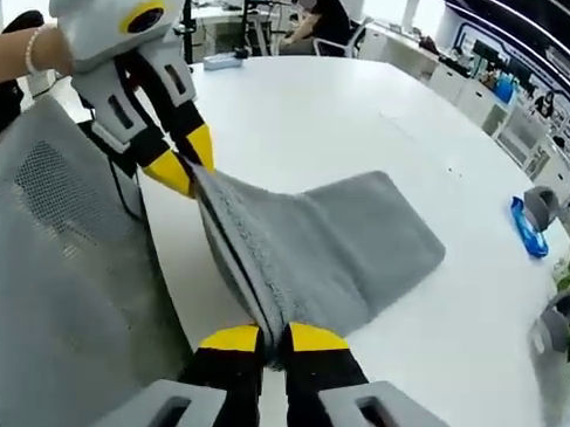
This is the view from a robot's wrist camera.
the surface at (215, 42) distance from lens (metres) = 2.344
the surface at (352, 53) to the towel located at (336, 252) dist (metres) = 2.218
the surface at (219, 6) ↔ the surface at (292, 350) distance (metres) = 3.527
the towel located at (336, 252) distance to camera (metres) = 0.287
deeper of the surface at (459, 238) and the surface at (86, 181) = surface at (459, 238)
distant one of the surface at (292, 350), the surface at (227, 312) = surface at (227, 312)
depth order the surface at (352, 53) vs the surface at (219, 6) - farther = surface at (219, 6)
